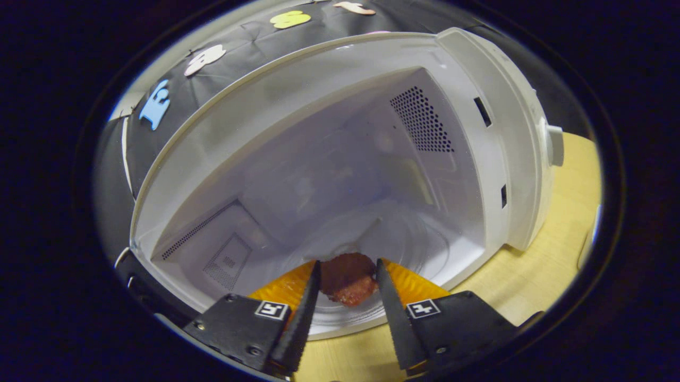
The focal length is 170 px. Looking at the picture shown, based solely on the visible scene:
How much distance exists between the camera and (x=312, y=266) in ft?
0.418

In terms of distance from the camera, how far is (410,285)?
0.277 feet

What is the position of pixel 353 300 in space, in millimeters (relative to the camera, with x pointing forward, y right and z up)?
(108, 9, -92)

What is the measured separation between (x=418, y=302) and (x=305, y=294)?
62mm

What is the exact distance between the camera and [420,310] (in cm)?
5.2

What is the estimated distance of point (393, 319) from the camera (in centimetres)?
6.1

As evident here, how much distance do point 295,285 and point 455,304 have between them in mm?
92

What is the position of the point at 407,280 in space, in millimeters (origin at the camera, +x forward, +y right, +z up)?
(92, 42, -62)

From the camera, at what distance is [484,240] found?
4.54 inches

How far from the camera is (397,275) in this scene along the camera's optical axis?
10.1 cm

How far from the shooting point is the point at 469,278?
0.144 metres

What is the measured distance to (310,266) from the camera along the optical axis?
0.418ft

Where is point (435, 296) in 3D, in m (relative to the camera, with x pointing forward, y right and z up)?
(0.067, 0.052, -0.063)

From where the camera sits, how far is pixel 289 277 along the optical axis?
0.102 metres
